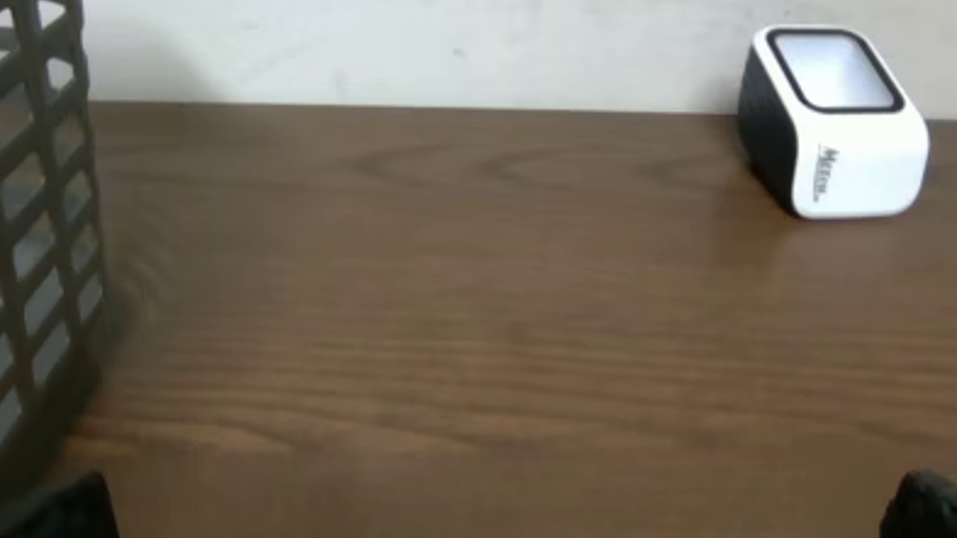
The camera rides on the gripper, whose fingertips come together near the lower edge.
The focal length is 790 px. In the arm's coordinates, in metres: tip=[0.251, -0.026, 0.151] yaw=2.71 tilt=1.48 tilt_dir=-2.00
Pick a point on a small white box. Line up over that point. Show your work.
Small white box: at (836, 137)
Where the gripper would land: below the picture
Gap right in the picture ~ 0.204 m
Gap up in the picture ~ 0.361 m
Picture right, in the arm's axes = (cos(yaw), sin(yaw)) = (cos(2.71), sin(2.71)) = (-0.908, 0.418)
Picture up, in the arm's axes = (-sin(yaw), cos(yaw)) = (-0.418, -0.908)
Move = gap right * picture right + gap up * picture up = 0.204 * (-0.908, 0.418) + 0.361 * (-0.418, -0.908) = (-0.336, -0.243) m
New position = tip + move = (0.251, -0.026) + (-0.336, -0.243) = (-0.085, -0.269) m
Distance to move = sqrt((-0.336)**2 + (-0.243)**2) = 0.415 m
Lined up before moving (within 0.02 m)? 0.415 >= 0.02, so no
